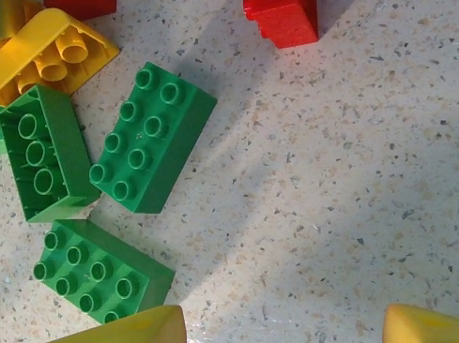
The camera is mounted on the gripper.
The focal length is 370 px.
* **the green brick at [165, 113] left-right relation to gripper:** Left
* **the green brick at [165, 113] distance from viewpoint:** 162 mm
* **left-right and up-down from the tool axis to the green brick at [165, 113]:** Left 52 mm, up 30 mm
